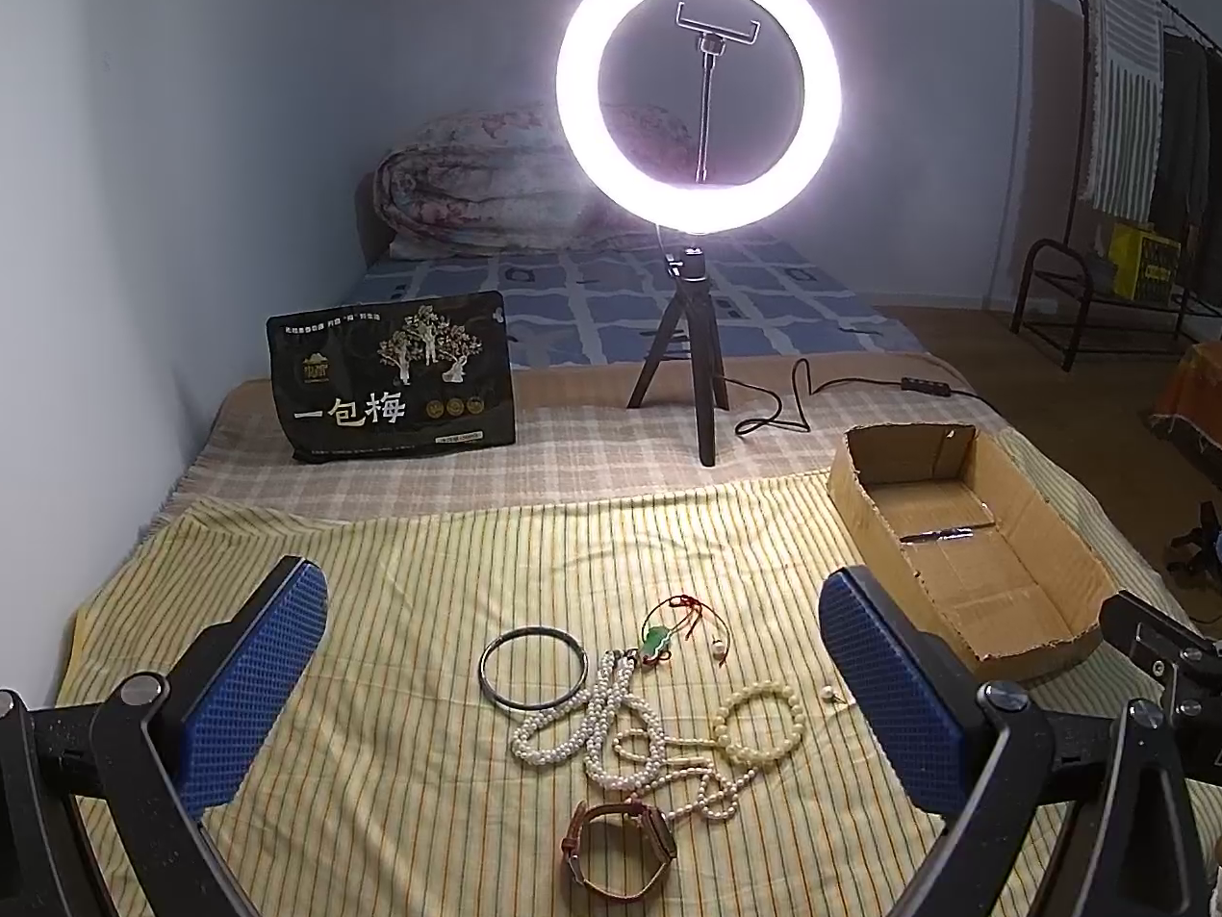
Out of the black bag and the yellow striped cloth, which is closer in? yellow striped cloth
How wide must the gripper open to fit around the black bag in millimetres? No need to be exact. 147
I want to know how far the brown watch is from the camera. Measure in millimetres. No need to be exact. 242
